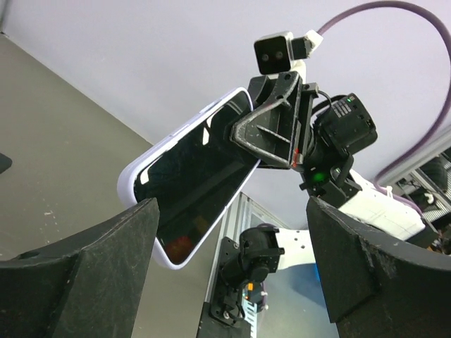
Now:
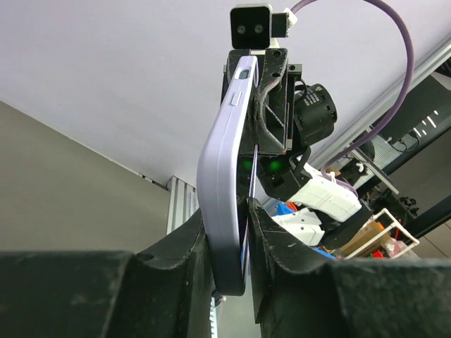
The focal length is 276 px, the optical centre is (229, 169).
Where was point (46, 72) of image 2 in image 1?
[135, 83]
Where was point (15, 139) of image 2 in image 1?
[106, 137]
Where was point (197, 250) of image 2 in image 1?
on the gripper
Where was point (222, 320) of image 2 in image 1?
[262, 327]
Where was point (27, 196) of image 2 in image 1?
[110, 184]
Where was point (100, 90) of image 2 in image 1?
[176, 101]
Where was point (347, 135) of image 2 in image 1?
[413, 160]
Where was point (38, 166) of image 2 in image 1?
[120, 161]
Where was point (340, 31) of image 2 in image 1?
[413, 54]
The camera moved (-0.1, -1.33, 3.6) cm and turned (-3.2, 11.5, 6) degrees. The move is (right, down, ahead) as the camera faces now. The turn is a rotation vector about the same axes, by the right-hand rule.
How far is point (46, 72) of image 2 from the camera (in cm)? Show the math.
Match in image 1: (135, 83)
Lens distortion: small
Corrected for the turn = (135, 83) rotated by (3.2, -11.5, -6) degrees = (54, 71)
Disparity in x = 54 - 46 = 8 px, too small to triangulate
Estimated depth ~ 59.8 cm
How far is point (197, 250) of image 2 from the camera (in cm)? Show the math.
Match in image 1: it moves with the camera, so can't triangulate
Estimated depth ~ 8.0 cm
